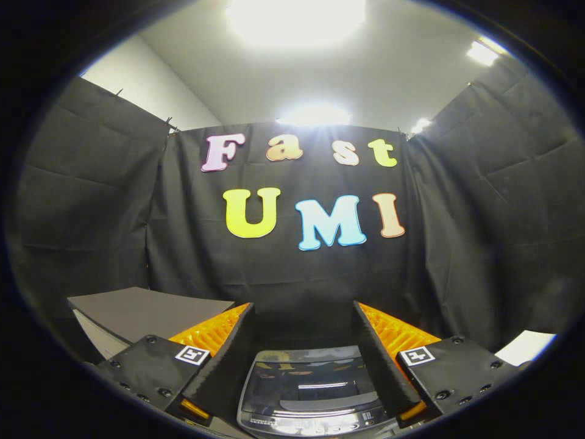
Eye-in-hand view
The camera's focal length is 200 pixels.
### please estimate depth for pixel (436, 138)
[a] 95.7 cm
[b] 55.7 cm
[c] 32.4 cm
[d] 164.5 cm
a

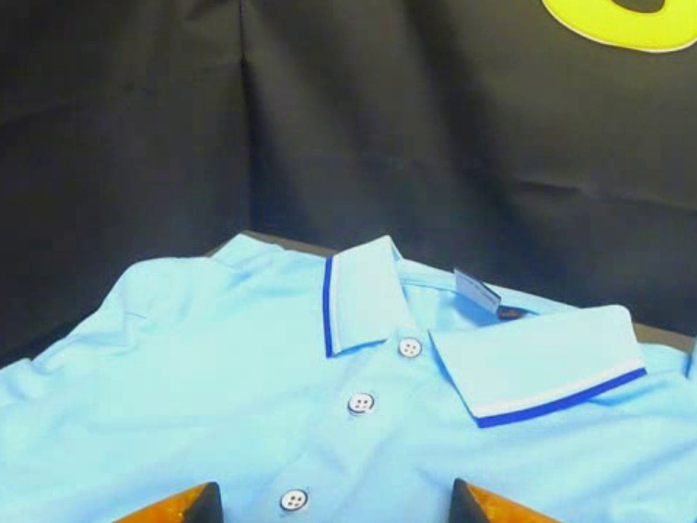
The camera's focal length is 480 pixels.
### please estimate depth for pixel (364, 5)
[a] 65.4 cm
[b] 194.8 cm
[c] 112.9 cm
a

